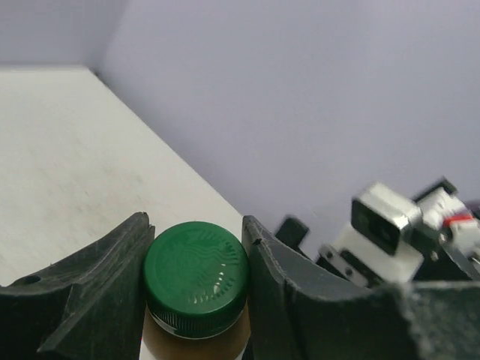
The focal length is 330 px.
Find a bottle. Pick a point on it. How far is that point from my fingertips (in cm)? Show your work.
Where the fingertips would meet: at (195, 221), depth ≈ 14.9 cm
Bottle: at (196, 329), depth ≈ 10.7 cm
Forward = object depth − fingertip depth = 10.7 − 14.9 = -4.2 cm
Right of the fingertips ≈ 0.2 cm
Down from the fingertips ≈ 3.1 cm
Straight-line distance = √(forward² + right² + down²) = √((-4.2)² + 0.2² + 3.1²) = 5.2 cm
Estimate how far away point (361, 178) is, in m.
0.725
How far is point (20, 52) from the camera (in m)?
0.709
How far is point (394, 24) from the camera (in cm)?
62.0
